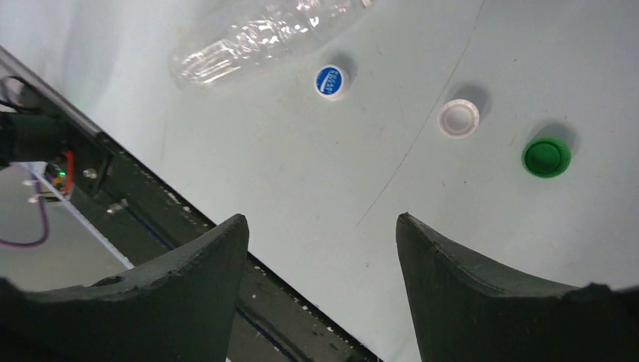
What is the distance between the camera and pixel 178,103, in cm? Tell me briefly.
The estimated depth of pixel 178,103 from the camera is 37.4 centimeters.
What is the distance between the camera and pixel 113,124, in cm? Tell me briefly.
The estimated depth of pixel 113,124 from the camera is 41.7 centimeters.
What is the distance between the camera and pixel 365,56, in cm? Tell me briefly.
The estimated depth of pixel 365,56 from the camera is 29.2 centimeters.
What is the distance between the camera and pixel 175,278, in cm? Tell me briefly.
The estimated depth of pixel 175,278 from the camera is 8.1 centimeters.
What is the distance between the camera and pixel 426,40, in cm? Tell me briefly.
The estimated depth of pixel 426,40 from the camera is 27.2 centimeters.
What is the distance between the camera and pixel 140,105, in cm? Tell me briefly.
The estimated depth of pixel 140,105 from the camera is 39.7 centimeters.
